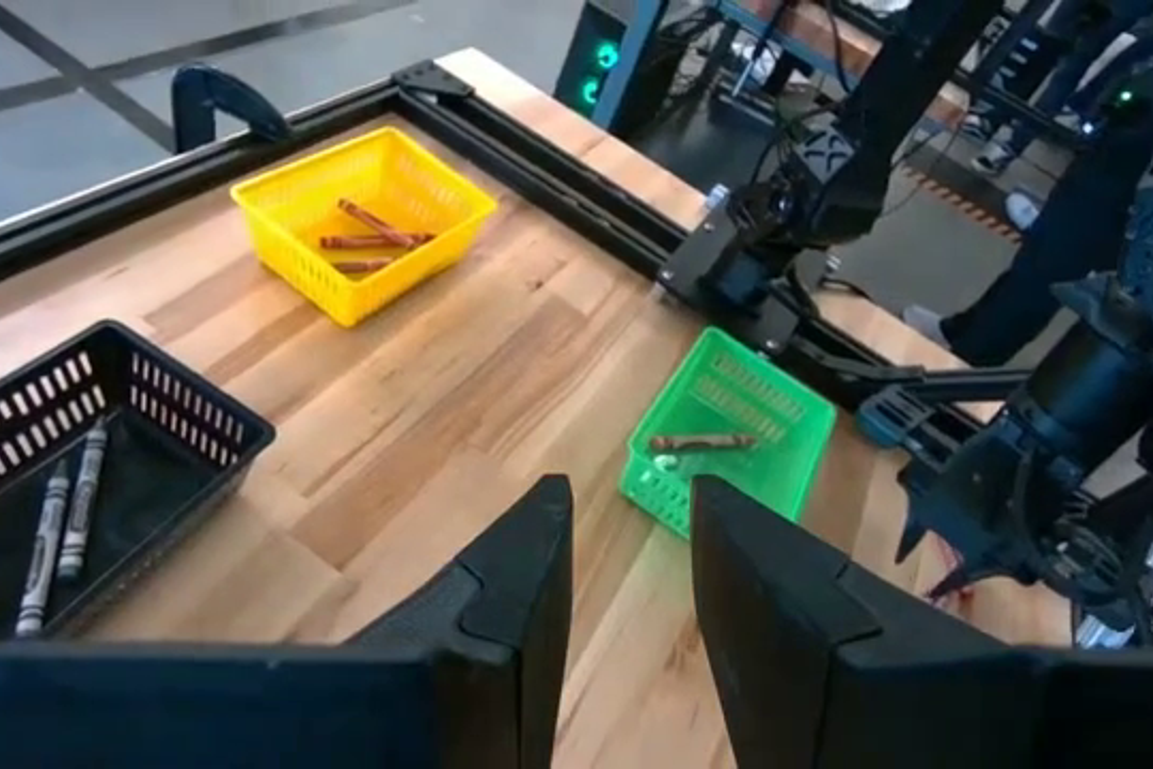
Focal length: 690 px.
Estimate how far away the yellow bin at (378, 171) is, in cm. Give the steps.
Real size ≈ 15.4 cm
Opposite edges: (271, 269), (442, 163)
Apparent size = sqrt((442 - 271)^2 + (269 - 163)^2) = 201 px
Distance from the camera = focal length * real size / apparent size = 690 * 15.4 / 201 = 52.9 cm
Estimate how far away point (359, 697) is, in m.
0.034
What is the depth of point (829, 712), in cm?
6.1
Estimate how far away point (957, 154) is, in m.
3.146
